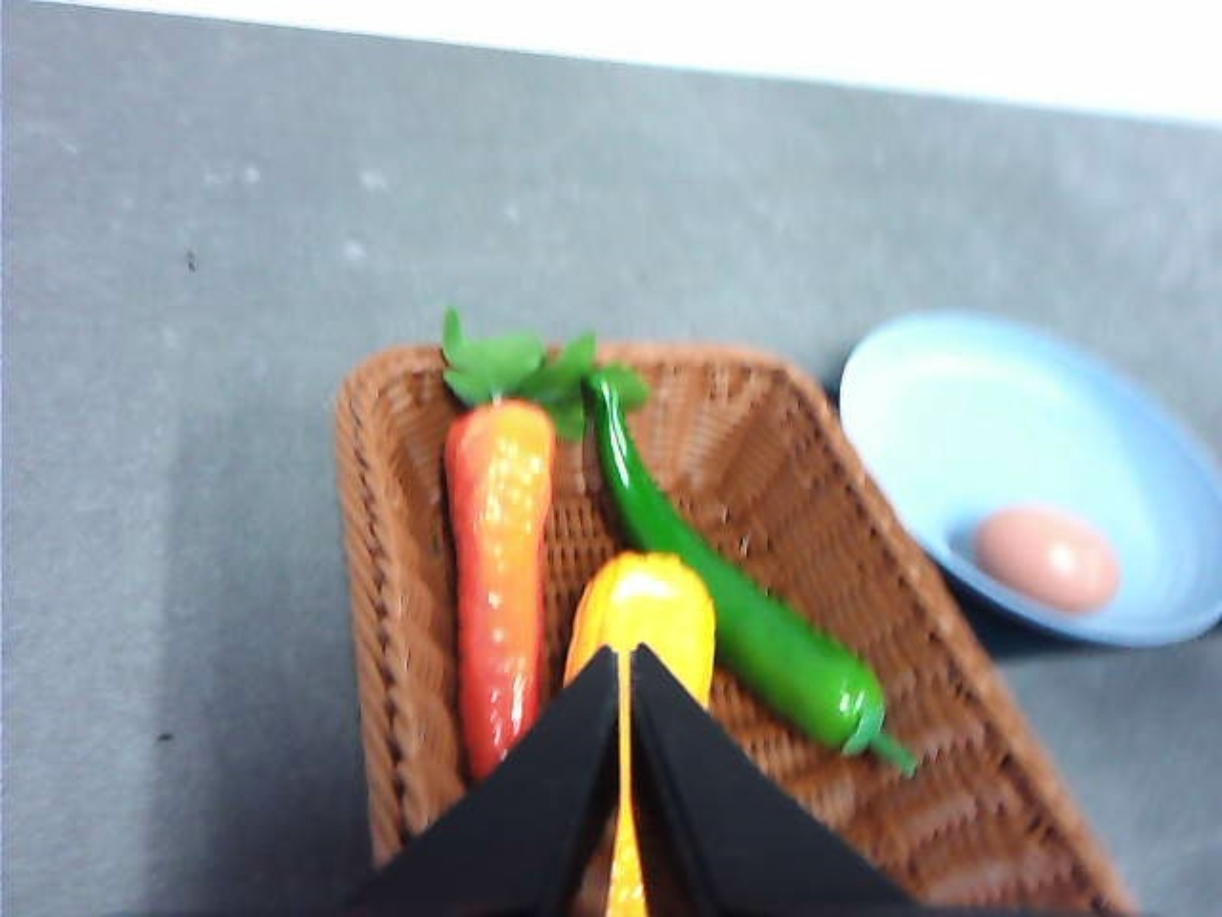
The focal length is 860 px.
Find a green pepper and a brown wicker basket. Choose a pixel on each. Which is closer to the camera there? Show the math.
Green pepper: pixel (812, 679), depth ≈ 29.2 cm
Brown wicker basket: pixel (736, 430), depth ≈ 38.0 cm
Comparison: 29.2 < 38.0
Closer: green pepper
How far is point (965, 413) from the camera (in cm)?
47.9
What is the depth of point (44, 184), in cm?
44.3
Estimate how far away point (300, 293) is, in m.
0.432
